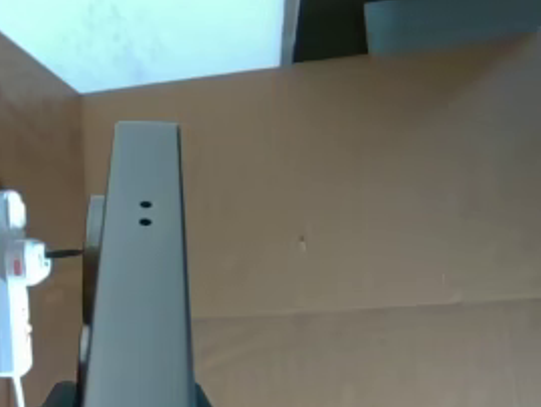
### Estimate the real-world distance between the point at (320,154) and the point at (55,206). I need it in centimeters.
44.2 cm.

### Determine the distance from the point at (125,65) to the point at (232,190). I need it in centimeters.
27.4 cm.

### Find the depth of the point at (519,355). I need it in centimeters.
106.6 cm.

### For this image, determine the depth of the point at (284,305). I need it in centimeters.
109.1 cm.

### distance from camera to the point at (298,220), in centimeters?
110.4 cm.

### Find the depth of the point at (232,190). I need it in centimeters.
111.6 cm.

